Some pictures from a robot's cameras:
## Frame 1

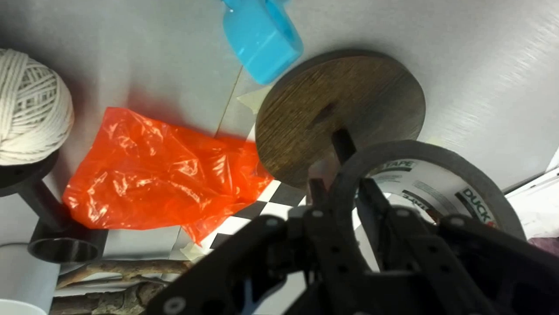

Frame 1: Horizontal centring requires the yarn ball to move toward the right.
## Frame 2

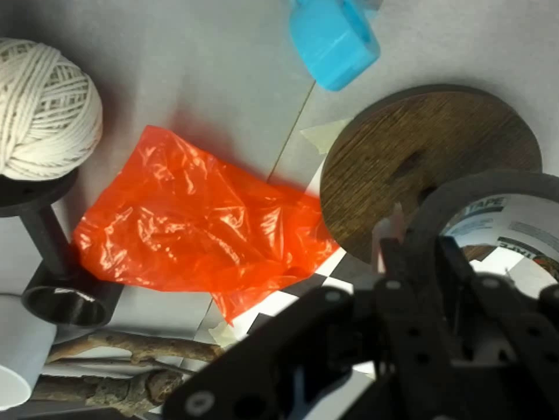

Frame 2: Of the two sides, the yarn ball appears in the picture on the left.
